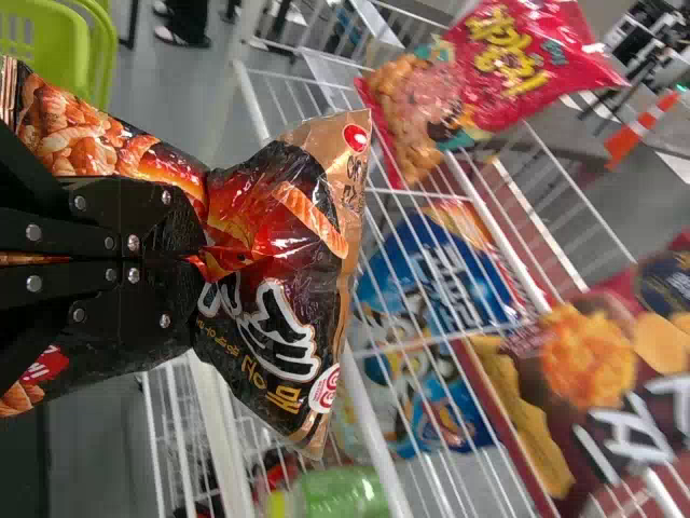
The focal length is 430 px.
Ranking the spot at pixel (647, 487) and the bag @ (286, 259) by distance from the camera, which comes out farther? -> the spot at pixel (647, 487)
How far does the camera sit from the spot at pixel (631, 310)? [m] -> 0.307 m
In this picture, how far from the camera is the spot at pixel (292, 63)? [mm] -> 2437 mm
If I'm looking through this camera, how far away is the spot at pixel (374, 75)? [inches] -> 19.9 in
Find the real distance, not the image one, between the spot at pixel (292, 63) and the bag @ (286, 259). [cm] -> 255.1 cm
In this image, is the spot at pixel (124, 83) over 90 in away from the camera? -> no
